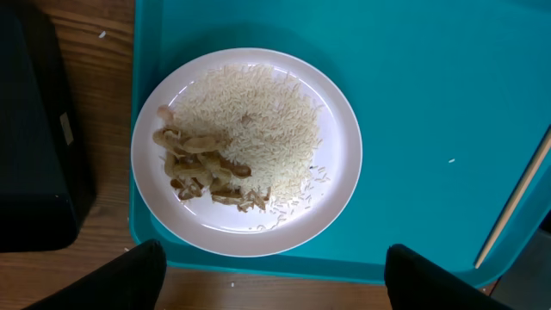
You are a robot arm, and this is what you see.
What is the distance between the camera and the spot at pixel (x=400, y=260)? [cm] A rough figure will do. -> 9 centimeters
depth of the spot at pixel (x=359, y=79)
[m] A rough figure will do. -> 0.23 meters
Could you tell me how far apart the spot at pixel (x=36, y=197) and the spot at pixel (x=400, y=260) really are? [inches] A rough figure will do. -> 11 inches
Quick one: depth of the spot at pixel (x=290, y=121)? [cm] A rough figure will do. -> 23 centimeters
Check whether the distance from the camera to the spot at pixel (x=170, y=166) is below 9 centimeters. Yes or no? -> no
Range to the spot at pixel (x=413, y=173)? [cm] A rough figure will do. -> 27 centimeters
